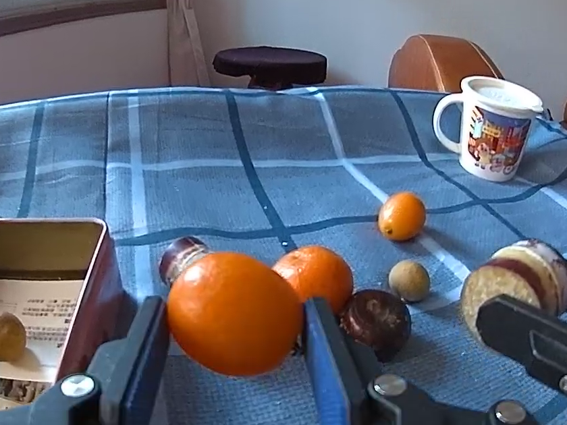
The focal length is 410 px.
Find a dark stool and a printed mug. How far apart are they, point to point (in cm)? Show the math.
Dark stool: at (270, 65), depth: about 196.9 cm
Printed mug: at (493, 129), depth: about 36.6 cm
Gap in the image plane: about 61.0 cm
Depth gap = 196.9 - 36.6 = 160.3 cm
Total distance = sqrt(gap in the image plane^2 + depth gap^2) = sqrt(61.0^2 + 160.3^2) = 171.5 cm
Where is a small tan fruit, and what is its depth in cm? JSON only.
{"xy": [408, 279], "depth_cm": 23.0}
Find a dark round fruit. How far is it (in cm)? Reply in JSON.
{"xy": [376, 323], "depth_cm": 19.5}
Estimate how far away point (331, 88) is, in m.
0.465
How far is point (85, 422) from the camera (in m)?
0.071
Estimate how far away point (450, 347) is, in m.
0.200
